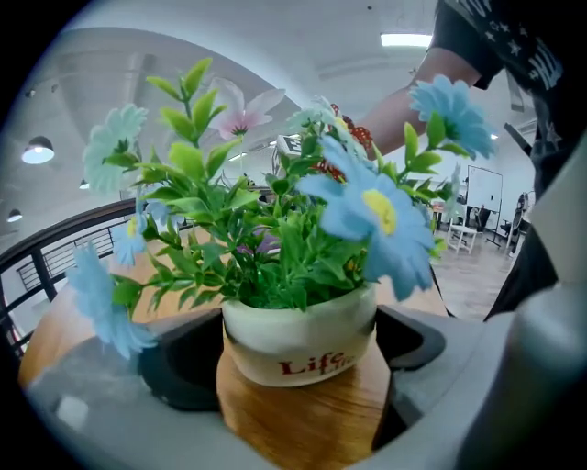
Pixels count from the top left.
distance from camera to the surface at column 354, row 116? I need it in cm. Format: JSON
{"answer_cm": 298.1}

